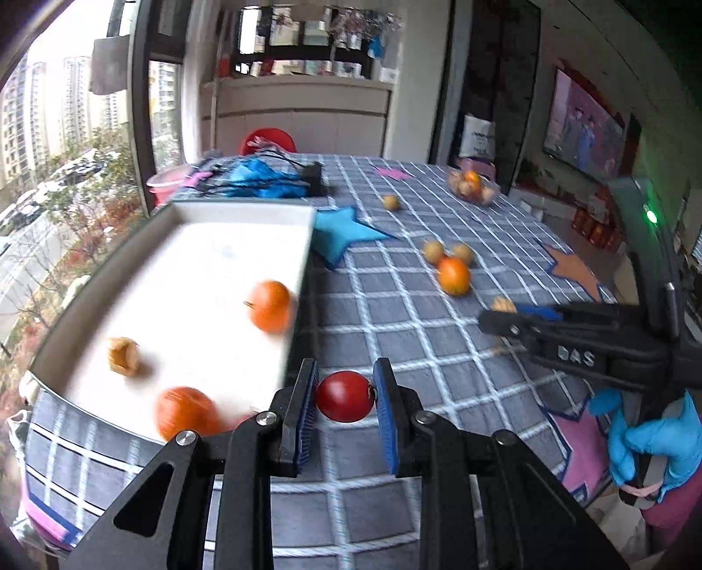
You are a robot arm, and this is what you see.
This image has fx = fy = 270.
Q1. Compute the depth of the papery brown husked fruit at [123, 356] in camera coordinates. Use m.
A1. about 0.14 m

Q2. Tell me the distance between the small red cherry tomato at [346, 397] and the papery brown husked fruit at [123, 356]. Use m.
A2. about 0.16 m

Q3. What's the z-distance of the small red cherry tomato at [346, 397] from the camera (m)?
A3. about 0.10 m

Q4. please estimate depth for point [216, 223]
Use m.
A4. about 0.32 m

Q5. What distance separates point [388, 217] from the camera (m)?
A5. about 0.38 m

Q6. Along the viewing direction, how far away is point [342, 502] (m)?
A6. about 0.12 m

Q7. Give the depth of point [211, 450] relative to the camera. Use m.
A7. about 0.07 m

